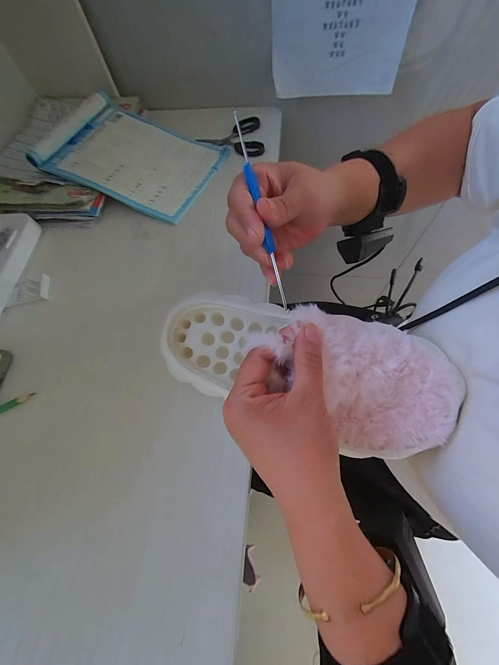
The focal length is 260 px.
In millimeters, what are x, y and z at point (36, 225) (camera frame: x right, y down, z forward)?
(-327, -164, 396)

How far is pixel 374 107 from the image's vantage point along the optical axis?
18.21 inches

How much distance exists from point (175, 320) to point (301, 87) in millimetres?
517

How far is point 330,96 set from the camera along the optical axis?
46.9cm

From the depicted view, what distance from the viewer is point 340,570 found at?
14.0 centimetres

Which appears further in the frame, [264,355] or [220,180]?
[220,180]

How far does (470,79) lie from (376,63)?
17.6 centimetres

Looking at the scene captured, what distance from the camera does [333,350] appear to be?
19.0cm

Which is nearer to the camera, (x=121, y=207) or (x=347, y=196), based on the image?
(x=347, y=196)

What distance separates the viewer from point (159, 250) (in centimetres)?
37.9

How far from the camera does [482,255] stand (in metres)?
0.215

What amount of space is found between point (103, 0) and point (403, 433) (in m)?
0.745

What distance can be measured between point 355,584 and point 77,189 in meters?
0.561

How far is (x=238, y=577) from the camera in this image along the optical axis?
0.217 meters

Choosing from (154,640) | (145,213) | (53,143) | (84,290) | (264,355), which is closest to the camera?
(264,355)

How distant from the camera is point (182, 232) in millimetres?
381

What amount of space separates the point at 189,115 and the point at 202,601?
0.770 m

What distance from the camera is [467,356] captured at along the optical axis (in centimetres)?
20.3

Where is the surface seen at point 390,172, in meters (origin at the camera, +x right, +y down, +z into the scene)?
(0.140, -0.160, 0.258)

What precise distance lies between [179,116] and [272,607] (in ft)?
5.128

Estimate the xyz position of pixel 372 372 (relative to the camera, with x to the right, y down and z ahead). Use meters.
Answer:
(0.091, 0.030, 0.192)

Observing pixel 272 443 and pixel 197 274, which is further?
pixel 197 274

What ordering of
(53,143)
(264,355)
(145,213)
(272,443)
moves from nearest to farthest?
(272,443) < (264,355) < (145,213) < (53,143)
